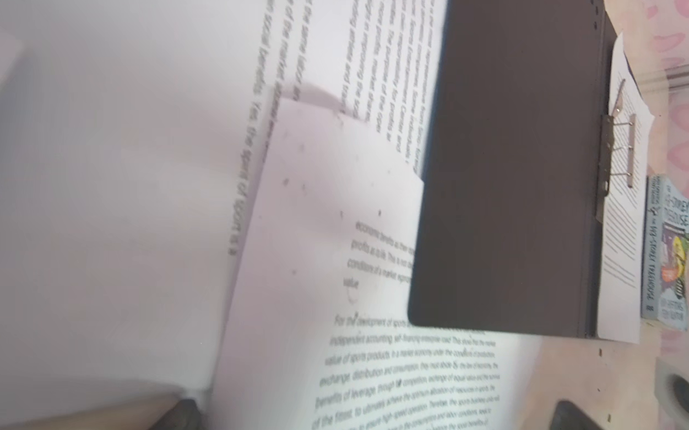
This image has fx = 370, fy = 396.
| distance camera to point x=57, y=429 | 0.083 m |
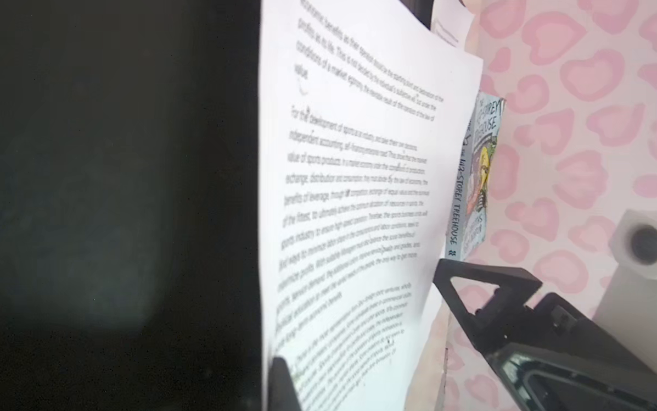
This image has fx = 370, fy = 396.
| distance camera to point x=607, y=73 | 0.602 m |
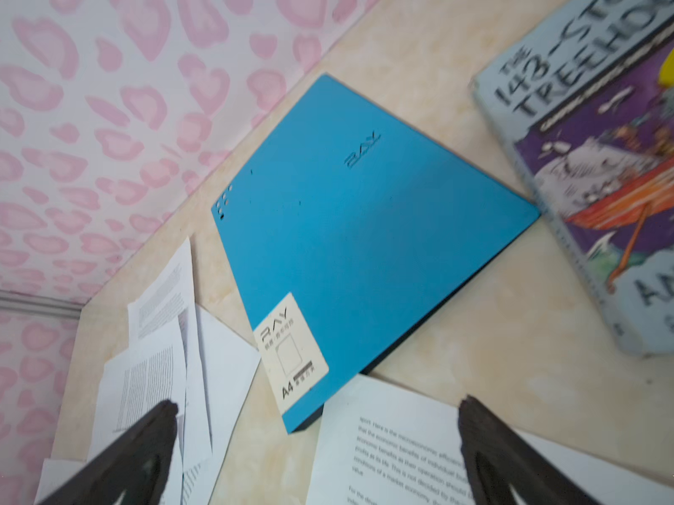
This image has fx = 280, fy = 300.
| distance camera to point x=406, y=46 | 0.305 m |
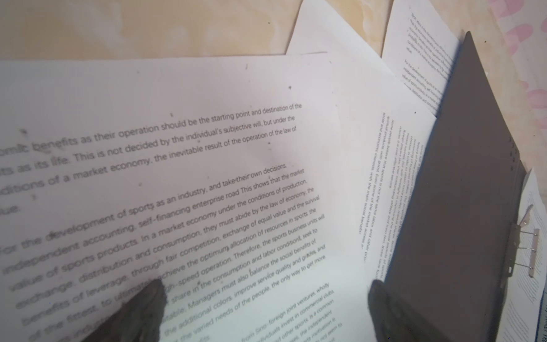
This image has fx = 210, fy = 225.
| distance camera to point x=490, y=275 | 0.291 m |
